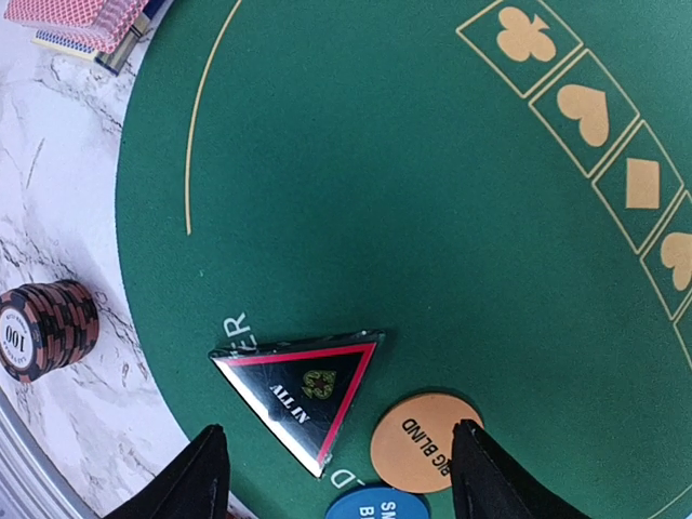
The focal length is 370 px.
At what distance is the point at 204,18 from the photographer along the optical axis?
14.4 centimetres

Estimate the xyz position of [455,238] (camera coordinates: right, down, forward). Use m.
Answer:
(0.046, -0.007, 0.141)

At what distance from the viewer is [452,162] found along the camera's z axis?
14.0cm

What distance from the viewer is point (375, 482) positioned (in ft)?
0.470

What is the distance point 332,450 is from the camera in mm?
135

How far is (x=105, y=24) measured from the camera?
11.8 centimetres

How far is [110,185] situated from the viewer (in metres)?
0.149

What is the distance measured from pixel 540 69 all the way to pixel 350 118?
92 millimetres

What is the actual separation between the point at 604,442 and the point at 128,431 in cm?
23.9

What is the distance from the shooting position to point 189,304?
14.6 centimetres

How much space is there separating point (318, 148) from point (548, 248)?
103 millimetres

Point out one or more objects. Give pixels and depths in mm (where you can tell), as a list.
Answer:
- orange disc (422, 443): 138 mm
- black triangular marker (296, 390): 134 mm
- blue disc (378, 508)

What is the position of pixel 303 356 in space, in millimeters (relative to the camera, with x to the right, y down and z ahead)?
(-12, 37, 134)

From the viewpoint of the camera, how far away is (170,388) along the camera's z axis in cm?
14.7

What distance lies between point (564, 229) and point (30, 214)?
0.858 feet
